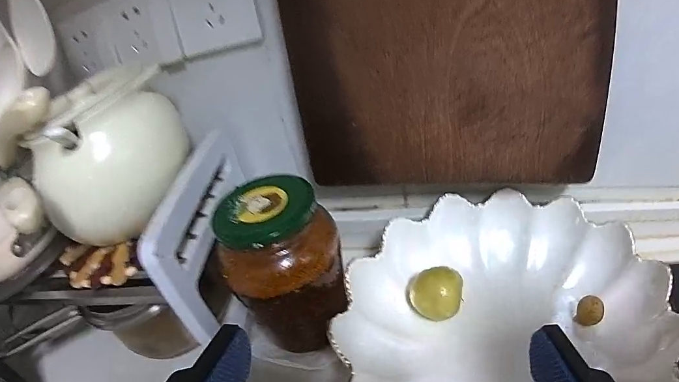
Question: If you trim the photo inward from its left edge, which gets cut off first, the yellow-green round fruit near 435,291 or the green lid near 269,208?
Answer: The green lid.

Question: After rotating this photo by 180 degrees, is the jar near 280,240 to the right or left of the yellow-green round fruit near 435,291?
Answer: Right.

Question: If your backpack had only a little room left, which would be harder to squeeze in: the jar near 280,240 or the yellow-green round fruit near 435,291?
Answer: The jar.

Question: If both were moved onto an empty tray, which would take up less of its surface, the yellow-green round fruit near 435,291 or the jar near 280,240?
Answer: The yellow-green round fruit.

